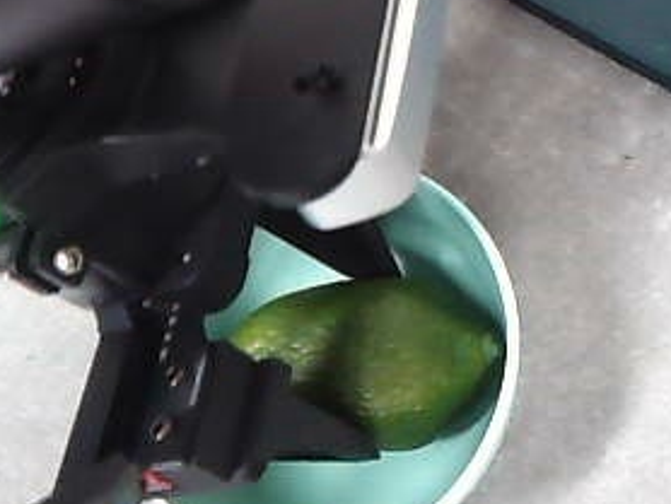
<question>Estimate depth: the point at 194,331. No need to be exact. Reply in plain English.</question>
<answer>Roughly 25 cm from the viewpoint.</answer>
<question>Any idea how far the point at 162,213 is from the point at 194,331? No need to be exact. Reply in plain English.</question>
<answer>Roughly 3 cm in a straight line.</answer>
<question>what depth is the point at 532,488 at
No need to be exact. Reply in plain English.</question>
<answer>That's 33 cm.</answer>
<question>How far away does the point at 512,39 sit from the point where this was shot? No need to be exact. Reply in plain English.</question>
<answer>I'd say 38 cm.</answer>
